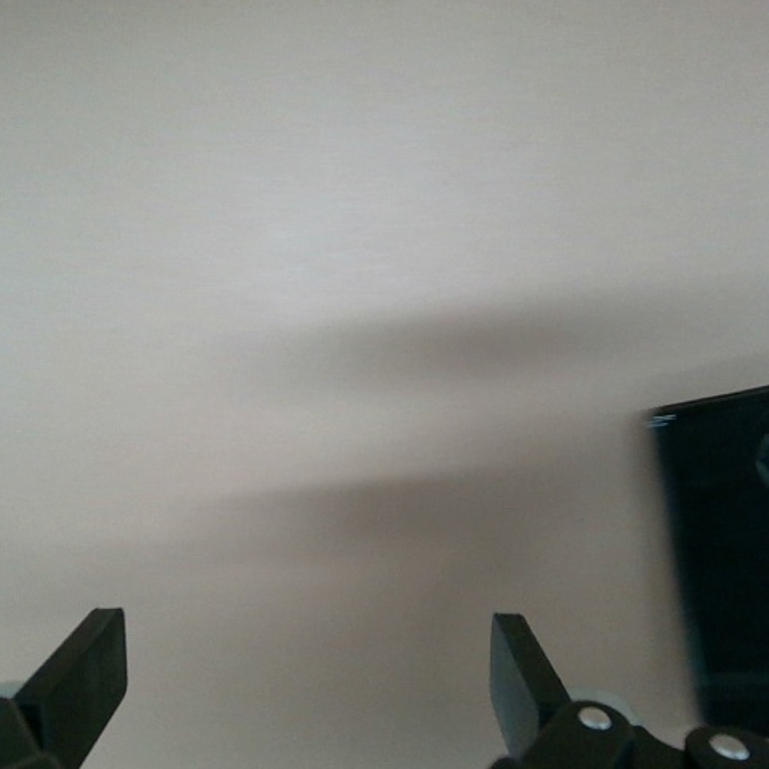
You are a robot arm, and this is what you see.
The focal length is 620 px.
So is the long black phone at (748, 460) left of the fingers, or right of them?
Right.
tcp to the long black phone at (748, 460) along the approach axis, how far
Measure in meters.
Approximately 0.095 meters.
